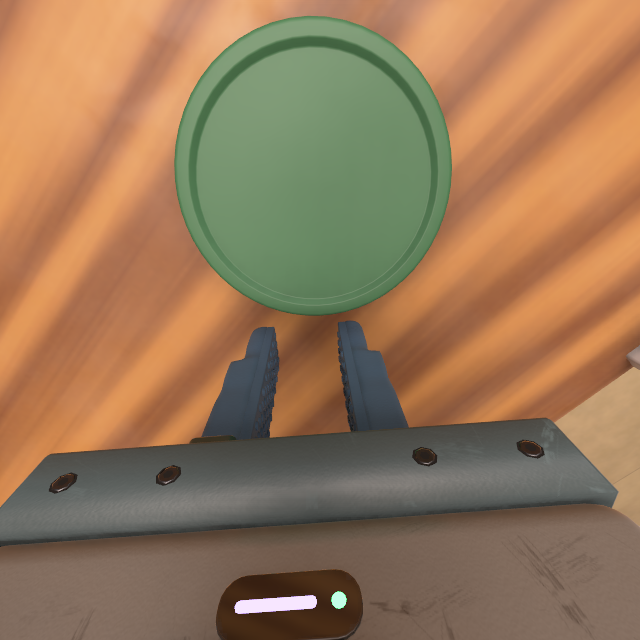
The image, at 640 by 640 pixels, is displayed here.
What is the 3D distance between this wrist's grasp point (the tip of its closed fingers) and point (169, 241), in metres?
0.092

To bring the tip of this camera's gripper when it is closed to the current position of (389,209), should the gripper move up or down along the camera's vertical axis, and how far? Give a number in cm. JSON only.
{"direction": "up", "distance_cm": 5.0}

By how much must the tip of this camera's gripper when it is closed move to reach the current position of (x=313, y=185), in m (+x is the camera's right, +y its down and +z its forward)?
(0.004, -0.057, -0.045)

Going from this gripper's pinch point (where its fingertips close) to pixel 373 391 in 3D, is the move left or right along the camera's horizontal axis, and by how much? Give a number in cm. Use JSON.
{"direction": "right", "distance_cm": 2.2}

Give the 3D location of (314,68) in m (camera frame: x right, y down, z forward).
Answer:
(-0.002, -0.077, 0.105)

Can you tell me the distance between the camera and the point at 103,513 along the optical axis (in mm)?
61

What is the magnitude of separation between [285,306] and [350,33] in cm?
8.8

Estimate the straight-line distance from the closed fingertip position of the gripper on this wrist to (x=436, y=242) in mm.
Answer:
90

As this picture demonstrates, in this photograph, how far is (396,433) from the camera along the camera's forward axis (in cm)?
7.4

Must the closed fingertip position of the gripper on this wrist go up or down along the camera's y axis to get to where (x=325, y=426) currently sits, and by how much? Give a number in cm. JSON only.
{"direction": "down", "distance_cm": 6.3}

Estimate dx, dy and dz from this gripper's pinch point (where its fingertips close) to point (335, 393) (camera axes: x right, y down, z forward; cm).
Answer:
(1.6, 3.7, 6.3)

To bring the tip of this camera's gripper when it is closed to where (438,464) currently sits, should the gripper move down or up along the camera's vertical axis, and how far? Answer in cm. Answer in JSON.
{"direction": "down", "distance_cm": 1.7}

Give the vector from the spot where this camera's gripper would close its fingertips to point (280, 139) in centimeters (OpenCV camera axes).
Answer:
(-0.7, -7.0, -5.1)

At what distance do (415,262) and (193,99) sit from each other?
0.091 metres

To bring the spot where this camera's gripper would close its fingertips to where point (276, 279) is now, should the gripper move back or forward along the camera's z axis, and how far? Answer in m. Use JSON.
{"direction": "back", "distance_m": 0.031}

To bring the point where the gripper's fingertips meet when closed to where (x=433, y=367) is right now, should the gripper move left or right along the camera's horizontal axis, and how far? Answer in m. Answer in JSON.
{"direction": "right", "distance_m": 0.078}

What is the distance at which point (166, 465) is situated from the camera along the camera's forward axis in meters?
0.070

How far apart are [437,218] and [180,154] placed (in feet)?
0.294

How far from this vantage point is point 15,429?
0.759 ft

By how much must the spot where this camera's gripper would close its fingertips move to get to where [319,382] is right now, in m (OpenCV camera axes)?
(0.005, 0.030, 0.059)
